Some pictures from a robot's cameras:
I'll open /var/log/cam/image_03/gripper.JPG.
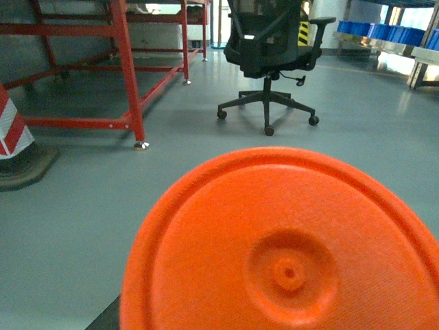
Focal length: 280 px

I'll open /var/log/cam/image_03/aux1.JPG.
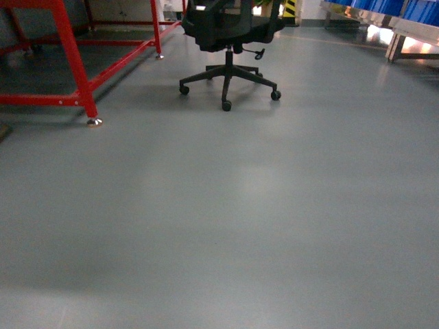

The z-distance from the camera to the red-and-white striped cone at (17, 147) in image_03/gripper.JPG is 1140 mm.
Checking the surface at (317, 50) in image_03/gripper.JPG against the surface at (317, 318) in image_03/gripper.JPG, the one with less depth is the surface at (317, 318) in image_03/gripper.JPG.
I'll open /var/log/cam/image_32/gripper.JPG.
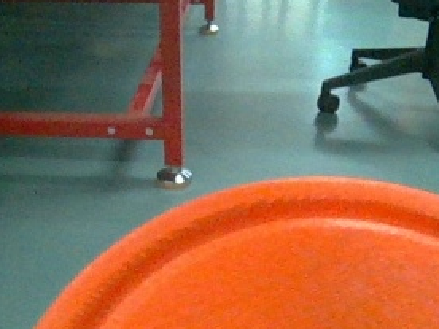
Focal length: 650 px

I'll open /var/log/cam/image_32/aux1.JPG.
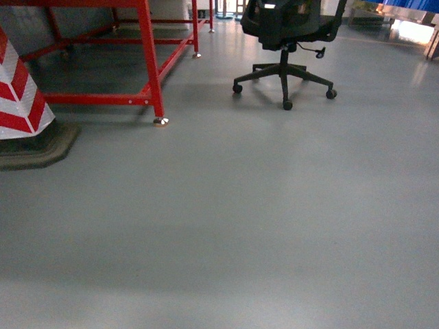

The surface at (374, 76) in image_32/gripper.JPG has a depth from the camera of 1815 mm.
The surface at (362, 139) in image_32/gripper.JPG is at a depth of 1666 mm.
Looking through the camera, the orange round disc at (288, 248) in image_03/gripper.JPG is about 75 mm away.
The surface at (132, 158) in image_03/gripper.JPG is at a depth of 1327 mm.
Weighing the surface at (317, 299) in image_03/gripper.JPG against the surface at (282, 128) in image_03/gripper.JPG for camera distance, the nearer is the surface at (317, 299) in image_03/gripper.JPG.
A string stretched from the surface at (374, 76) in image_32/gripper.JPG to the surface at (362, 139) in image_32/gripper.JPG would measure 242 mm.
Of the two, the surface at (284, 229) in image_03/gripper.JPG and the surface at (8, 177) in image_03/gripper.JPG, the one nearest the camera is the surface at (284, 229) in image_03/gripper.JPG.
